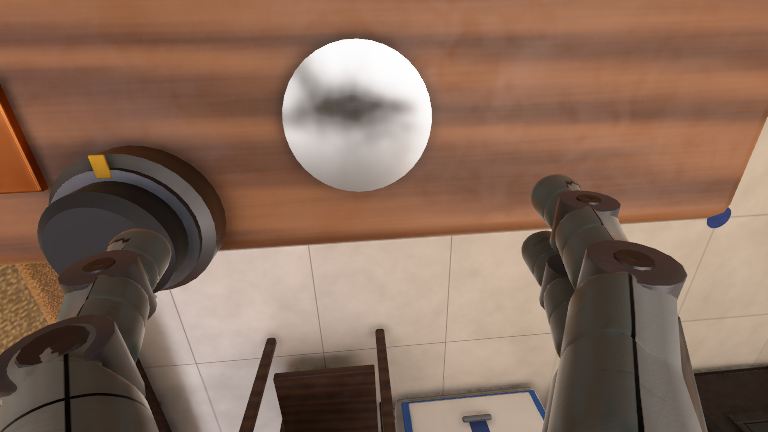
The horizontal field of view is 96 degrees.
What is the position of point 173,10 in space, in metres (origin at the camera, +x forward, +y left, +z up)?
(0.227, 0.138, 0.134)

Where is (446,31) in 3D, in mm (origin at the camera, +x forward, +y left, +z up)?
(245, -44, 130)

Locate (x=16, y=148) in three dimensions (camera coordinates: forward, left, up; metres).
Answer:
(0.247, 0.262, 0.048)

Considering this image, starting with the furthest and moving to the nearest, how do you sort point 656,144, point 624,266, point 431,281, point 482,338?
point 482,338, point 431,281, point 656,144, point 624,266

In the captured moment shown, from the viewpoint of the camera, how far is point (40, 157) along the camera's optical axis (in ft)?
0.847

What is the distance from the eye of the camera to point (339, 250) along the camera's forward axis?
3.956ft

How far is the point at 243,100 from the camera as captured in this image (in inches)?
9.97

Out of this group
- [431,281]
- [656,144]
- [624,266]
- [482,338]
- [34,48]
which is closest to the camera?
[624,266]

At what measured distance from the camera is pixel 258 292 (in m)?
1.251

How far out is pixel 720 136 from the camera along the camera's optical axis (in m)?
0.296

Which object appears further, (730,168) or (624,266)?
(730,168)

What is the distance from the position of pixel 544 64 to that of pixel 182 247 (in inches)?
11.75

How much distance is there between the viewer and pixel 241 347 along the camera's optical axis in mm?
1352

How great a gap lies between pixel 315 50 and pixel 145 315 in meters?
0.208

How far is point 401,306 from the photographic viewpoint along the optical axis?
4.368ft

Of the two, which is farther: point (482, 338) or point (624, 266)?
point (482, 338)

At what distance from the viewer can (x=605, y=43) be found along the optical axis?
257 millimetres

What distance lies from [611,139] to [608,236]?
258 millimetres

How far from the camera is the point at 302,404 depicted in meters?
1.284

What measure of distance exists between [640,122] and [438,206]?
0.178 m

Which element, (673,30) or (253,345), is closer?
(673,30)

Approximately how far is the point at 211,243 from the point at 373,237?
0.434ft

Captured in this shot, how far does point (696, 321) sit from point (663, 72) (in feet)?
5.789
